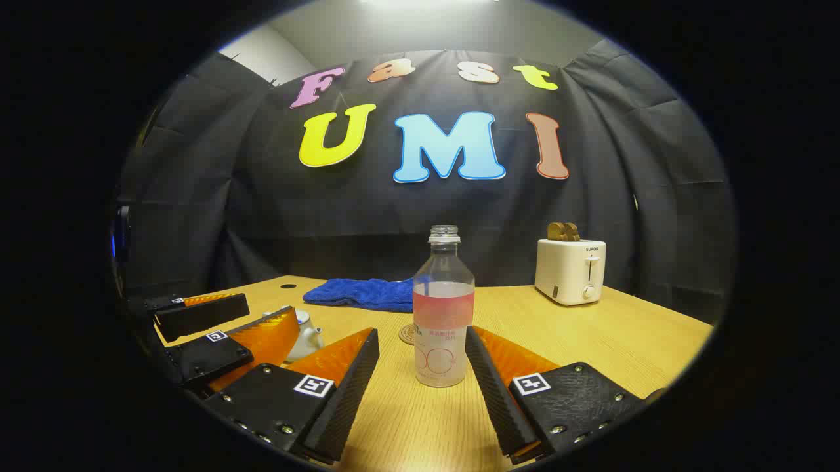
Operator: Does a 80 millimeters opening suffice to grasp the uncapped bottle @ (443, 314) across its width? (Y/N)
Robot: Y
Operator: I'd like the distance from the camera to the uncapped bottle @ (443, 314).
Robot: 16.1 centimeters
